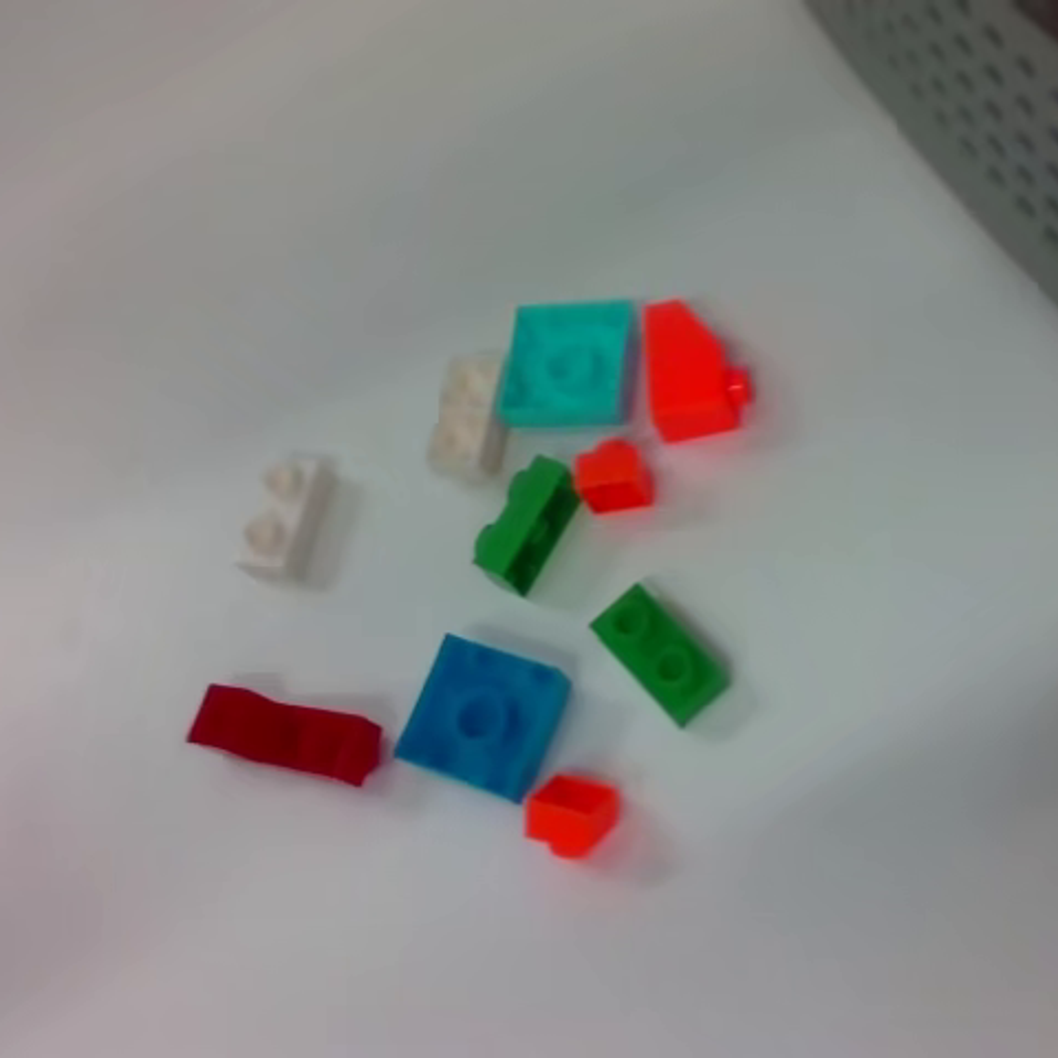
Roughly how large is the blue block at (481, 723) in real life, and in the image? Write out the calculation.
True size ≈ 3.0 cm
Edges: (460, 779), (508, 653)
Size in the image = √((508 - 460)² + (779 - 653)²) = 135 px
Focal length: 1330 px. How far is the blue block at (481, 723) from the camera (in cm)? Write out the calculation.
Distance from the camera = focal length · true size / size in the image = 1330 · 3.0 / 135 = 29.6 cm
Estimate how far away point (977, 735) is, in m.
0.28
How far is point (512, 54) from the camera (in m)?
0.40
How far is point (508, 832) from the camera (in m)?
0.30
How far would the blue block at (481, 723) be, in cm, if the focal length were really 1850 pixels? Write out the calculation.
Distance from the camera = focal length · true size / size in the image = 1850 · 3.0 / 135 = 41.1 cm
